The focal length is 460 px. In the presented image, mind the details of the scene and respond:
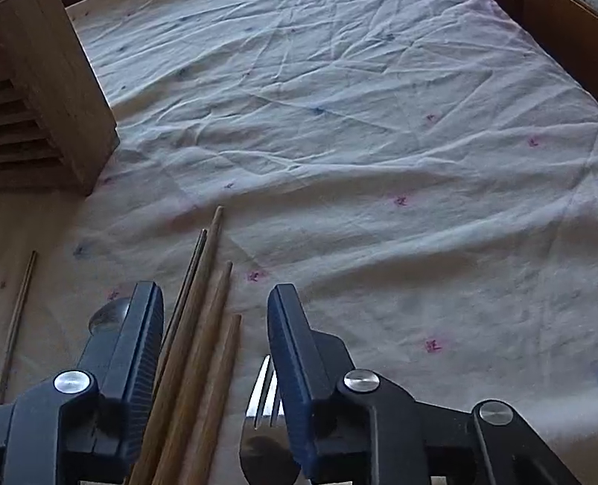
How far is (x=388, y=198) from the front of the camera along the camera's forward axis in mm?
230

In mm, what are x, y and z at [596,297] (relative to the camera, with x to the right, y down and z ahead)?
(134, 29, 172)

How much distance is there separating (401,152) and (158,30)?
314 millimetres

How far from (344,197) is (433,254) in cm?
5.7

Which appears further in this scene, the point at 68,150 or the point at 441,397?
the point at 68,150

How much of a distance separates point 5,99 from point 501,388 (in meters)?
0.290

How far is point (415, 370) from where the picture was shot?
0.568 ft

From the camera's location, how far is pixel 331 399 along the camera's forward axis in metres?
0.082

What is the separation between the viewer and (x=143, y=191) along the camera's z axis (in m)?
0.268

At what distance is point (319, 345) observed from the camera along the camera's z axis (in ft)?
0.320

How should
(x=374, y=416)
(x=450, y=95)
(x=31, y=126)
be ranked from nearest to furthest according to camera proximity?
(x=374, y=416) → (x=31, y=126) → (x=450, y=95)

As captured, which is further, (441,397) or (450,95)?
(450,95)

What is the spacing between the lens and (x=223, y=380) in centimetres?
18.4

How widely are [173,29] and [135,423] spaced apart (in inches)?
16.88

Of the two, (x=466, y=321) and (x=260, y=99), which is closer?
(x=466, y=321)

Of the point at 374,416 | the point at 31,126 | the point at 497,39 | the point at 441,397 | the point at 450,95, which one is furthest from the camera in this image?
the point at 497,39

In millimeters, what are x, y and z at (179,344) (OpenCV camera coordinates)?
(-51, 46, 195)

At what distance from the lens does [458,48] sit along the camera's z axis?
0.295m

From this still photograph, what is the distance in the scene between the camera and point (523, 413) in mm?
151

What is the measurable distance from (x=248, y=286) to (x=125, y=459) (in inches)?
5.76

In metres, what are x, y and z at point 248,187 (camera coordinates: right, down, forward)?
(-0.028, -0.030, 0.250)

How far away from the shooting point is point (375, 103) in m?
0.278

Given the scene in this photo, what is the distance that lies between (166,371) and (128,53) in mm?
342
